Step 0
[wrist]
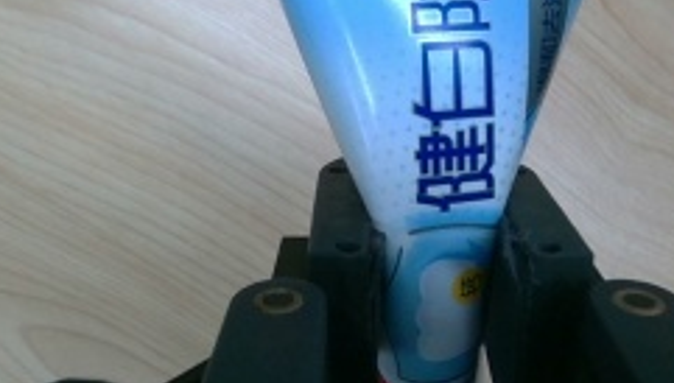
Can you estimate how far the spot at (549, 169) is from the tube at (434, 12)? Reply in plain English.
Roughly 17.3 cm.
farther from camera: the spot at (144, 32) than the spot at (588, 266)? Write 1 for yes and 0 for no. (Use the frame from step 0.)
1
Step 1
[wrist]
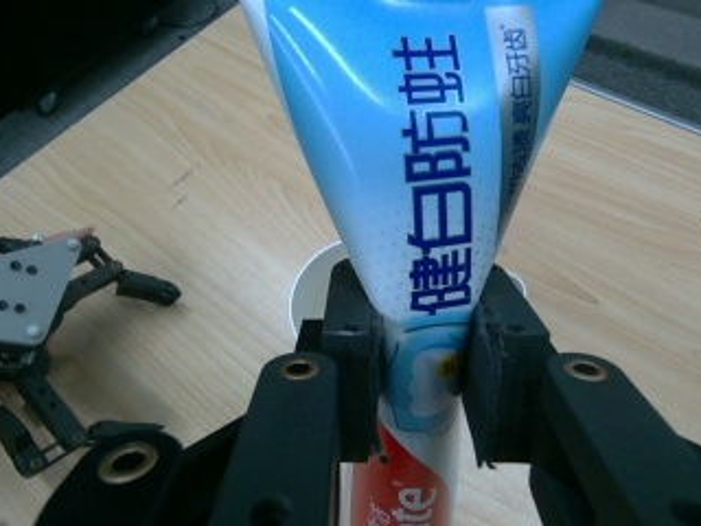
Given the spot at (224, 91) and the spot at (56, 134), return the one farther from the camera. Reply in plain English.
The spot at (56, 134) is the farther one.
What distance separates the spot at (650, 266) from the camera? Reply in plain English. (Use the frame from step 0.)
The camera is 22.8 cm from the spot at (650, 266).
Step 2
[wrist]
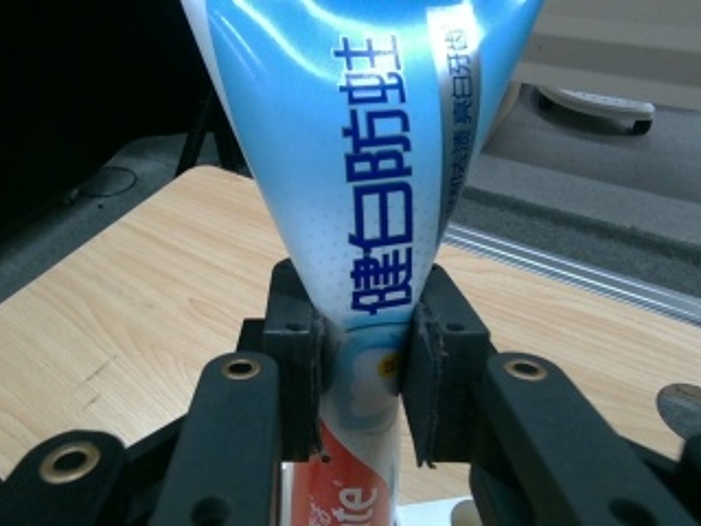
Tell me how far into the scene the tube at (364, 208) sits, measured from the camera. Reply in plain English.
Estimated at 7.5 cm.
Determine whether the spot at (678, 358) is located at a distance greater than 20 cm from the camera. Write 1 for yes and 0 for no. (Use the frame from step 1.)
1
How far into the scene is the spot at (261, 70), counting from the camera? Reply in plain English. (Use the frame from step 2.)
6.8 cm or so.
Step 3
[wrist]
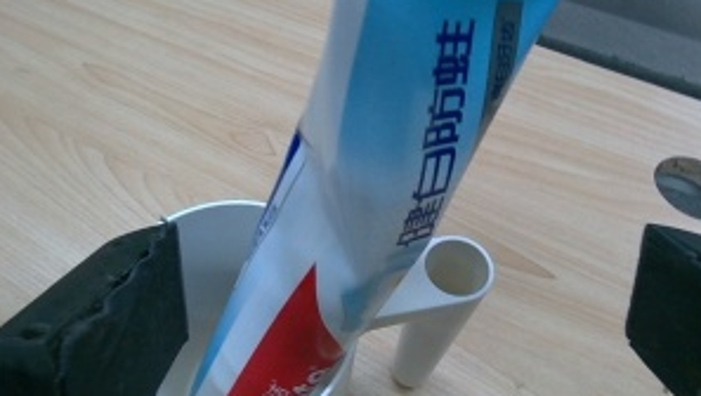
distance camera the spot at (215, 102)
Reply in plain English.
Maybe 33.1 cm.
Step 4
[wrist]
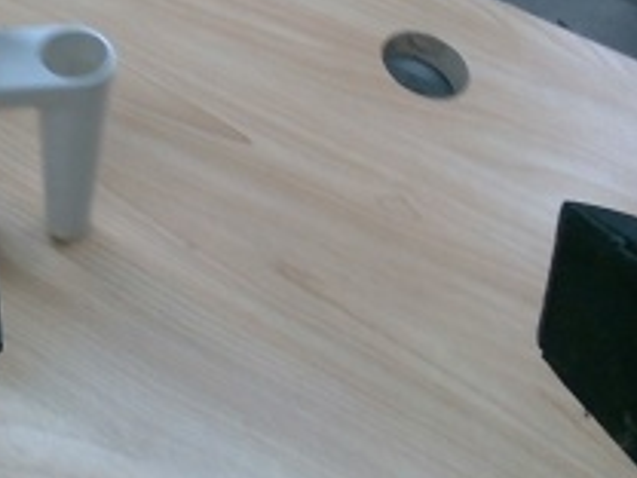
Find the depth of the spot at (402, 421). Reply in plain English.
25.9 cm from the camera.
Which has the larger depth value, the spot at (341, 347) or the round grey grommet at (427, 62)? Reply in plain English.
The round grey grommet at (427, 62) is further away.
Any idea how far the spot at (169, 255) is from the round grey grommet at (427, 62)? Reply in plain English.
19.4 cm
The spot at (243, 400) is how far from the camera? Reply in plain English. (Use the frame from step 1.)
31.6 cm, roughly.
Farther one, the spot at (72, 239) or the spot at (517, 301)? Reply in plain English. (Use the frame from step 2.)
The more distant is the spot at (72, 239).
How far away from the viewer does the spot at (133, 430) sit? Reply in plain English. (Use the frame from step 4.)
The depth is 22.5 cm.
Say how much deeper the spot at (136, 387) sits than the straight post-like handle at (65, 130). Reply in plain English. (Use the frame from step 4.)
4.4 cm farther.
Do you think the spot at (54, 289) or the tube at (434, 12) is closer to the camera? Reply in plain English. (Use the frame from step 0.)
The tube at (434, 12) is closest.
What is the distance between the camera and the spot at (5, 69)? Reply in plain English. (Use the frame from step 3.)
34.4 cm from the camera.
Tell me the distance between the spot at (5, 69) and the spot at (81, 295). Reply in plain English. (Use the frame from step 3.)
About 35.0 cm.
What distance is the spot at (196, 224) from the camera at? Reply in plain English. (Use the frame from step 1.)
The depth is 39.5 cm.
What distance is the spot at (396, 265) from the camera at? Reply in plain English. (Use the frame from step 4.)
Depth: 29.4 cm.
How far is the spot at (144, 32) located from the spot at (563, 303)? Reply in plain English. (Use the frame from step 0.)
19.9 cm
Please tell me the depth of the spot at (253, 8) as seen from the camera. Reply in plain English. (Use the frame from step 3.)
I'd say 39.6 cm.
